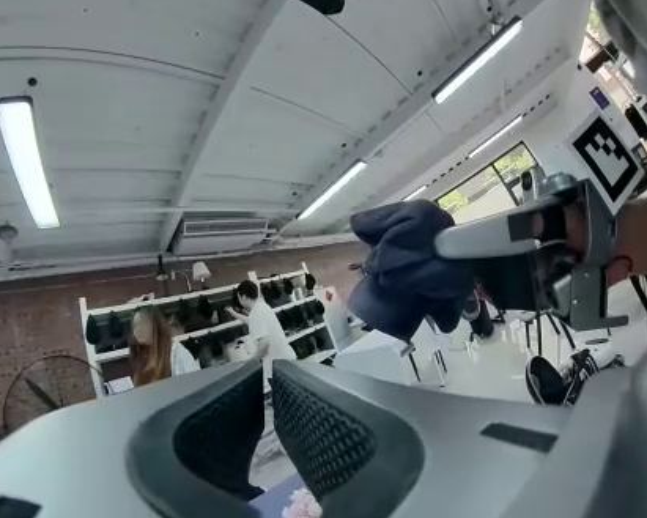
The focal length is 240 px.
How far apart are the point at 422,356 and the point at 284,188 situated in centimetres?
265.2

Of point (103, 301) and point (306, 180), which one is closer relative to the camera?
point (103, 301)

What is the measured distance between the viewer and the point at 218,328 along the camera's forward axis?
2386 millimetres

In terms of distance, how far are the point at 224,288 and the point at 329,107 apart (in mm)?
2299

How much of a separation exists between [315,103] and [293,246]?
9.036 feet

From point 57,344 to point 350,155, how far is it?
13.829 ft

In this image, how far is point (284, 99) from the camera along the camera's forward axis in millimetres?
1794

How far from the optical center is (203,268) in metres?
2.537

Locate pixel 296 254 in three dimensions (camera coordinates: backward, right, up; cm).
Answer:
(-449.1, -50.0, 8.7)

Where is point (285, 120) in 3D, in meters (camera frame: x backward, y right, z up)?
(-2.032, -0.314, 1.316)

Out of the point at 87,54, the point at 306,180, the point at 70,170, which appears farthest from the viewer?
the point at 306,180

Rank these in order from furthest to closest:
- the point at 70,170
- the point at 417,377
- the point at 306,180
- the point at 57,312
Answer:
the point at 306,180 → the point at 417,377 → the point at 57,312 → the point at 70,170

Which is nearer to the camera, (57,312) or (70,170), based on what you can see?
(70,170)

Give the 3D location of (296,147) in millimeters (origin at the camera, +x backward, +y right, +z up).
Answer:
(-2495, -264, 1252)

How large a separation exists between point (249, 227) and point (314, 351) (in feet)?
6.698

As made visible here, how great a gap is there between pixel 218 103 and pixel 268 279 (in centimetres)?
229.5

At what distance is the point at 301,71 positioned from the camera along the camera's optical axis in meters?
1.589

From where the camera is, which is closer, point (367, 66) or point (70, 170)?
point (70, 170)

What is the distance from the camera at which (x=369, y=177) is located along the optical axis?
13.304 feet

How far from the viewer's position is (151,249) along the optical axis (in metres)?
2.689

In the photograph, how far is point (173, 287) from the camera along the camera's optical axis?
7.701 feet

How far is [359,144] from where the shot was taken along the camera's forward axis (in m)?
2.978

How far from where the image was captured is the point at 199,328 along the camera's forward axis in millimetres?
2271
